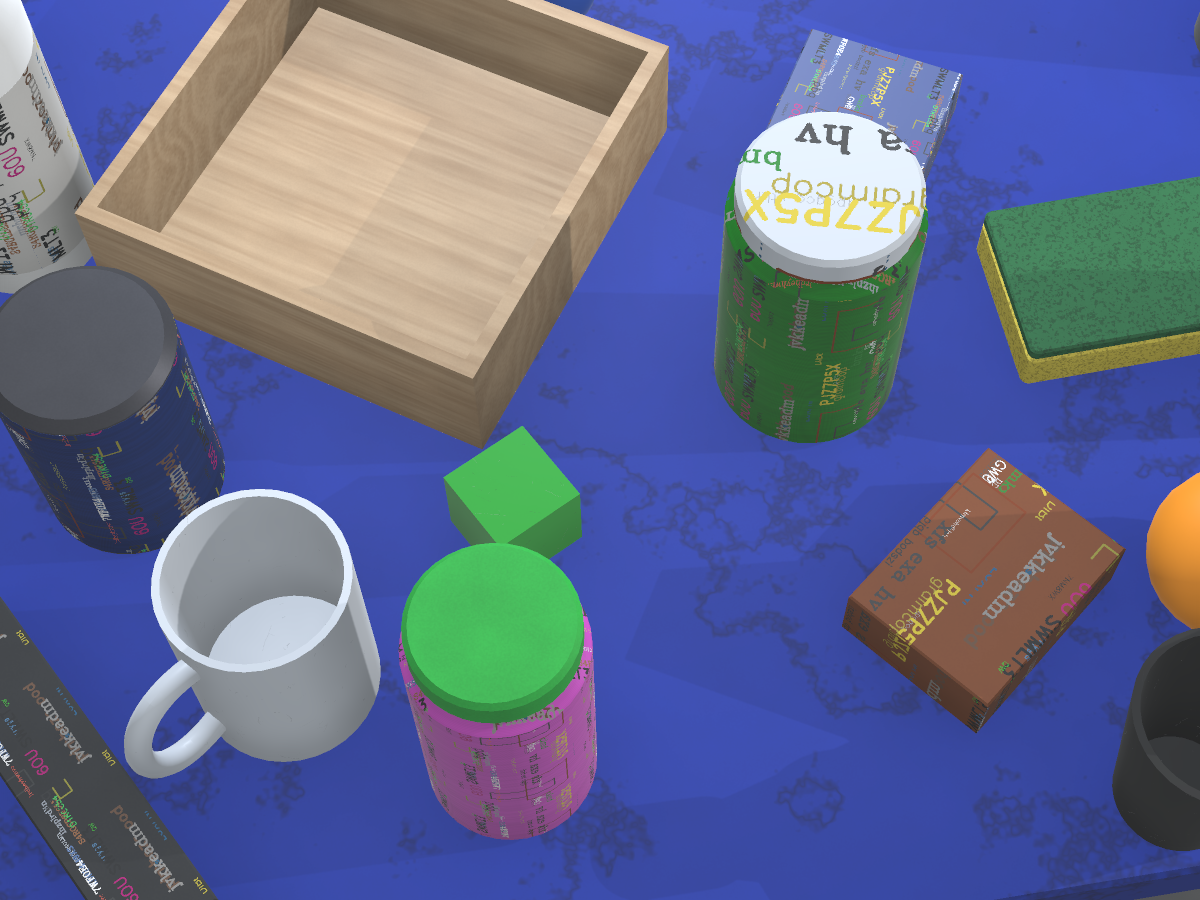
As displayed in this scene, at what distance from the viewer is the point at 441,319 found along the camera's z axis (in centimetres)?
87.9

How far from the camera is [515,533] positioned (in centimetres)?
78.9

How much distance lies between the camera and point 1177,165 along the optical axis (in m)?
0.917

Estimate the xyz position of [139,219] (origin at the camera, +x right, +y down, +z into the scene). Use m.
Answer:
(-0.201, -0.101, 0.880)

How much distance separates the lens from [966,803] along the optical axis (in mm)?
775

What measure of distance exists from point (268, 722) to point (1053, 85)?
47.2 centimetres

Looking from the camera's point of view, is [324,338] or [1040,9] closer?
[324,338]

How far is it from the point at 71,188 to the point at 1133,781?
0.498 metres

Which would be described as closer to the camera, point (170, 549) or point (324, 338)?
point (170, 549)

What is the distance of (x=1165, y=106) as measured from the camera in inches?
36.72

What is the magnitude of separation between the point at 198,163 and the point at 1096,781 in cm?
47.3

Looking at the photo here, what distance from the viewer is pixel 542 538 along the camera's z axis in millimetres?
806

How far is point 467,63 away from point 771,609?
0.309 metres

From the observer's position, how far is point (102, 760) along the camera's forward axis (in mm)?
740

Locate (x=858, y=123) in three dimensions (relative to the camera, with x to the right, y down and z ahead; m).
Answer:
(0.098, -0.124, 0.761)

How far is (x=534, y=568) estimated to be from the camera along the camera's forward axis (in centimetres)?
67.4

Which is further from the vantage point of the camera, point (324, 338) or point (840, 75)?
point (840, 75)
